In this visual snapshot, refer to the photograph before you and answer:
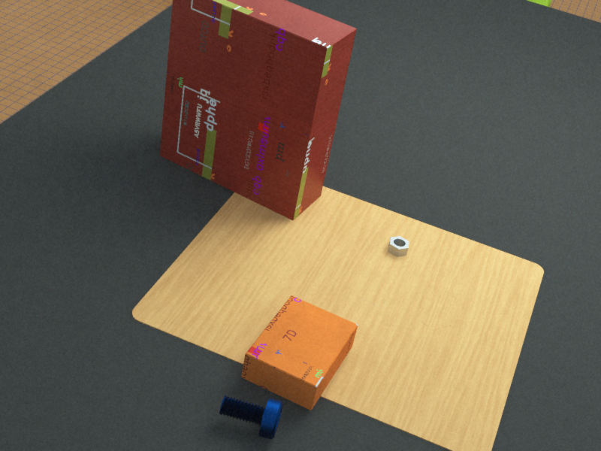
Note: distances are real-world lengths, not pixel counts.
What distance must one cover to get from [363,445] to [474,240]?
1.055 feet

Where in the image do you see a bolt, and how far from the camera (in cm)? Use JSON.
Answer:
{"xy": [255, 414], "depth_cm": 71.9}

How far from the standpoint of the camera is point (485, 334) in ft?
2.838

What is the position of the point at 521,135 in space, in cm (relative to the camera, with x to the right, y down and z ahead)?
(28.3, -11.5, 118.1)

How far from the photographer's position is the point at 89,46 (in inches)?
112.89

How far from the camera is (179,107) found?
96.3 cm

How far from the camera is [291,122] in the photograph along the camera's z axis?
89.7 cm

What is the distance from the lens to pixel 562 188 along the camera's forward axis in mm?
1096

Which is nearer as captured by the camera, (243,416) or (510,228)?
(243,416)

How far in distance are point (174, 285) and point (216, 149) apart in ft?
0.586

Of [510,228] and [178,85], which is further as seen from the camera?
[510,228]

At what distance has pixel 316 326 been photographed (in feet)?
2.603

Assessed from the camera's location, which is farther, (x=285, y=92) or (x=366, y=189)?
(x=366, y=189)

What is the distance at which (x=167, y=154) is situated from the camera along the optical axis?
39.50 inches

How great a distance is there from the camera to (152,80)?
3.743 feet

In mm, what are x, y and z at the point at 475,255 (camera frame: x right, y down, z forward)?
(182, 31, 961)

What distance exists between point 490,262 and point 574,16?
29.10 inches

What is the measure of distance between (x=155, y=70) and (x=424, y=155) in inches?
13.88
